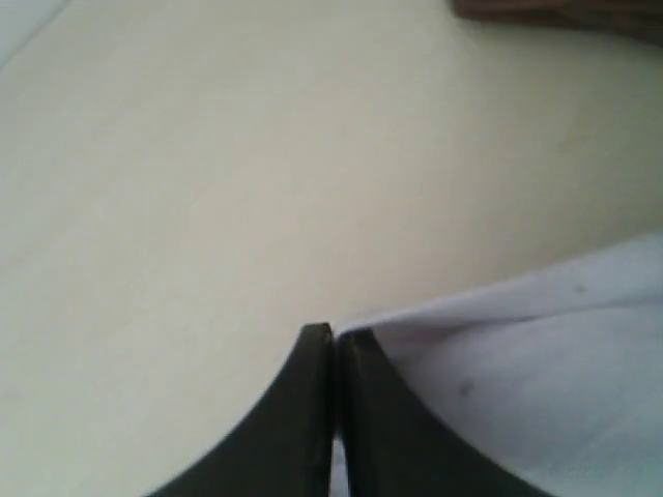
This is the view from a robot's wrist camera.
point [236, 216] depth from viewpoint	181 mm.
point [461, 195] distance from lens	159 mm.
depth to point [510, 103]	164 mm.
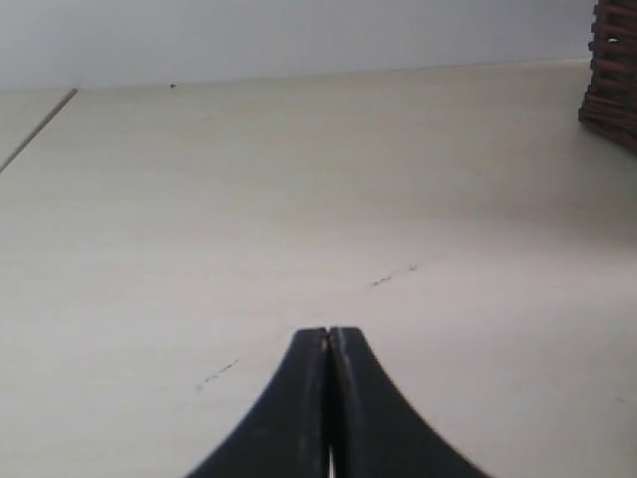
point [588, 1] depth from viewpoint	586 mm.
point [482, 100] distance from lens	567 mm.
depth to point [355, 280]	375 mm.
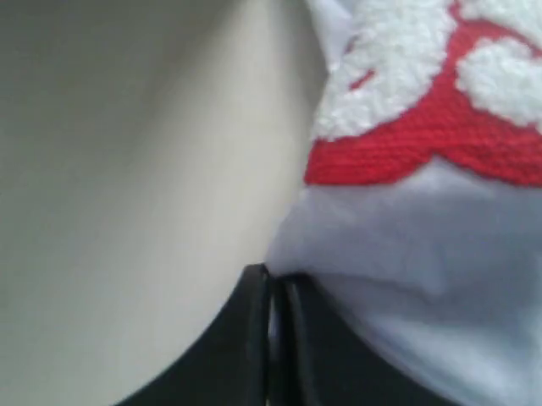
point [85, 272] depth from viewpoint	154 mm.
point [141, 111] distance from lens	160 mm.
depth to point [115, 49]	163 mm.
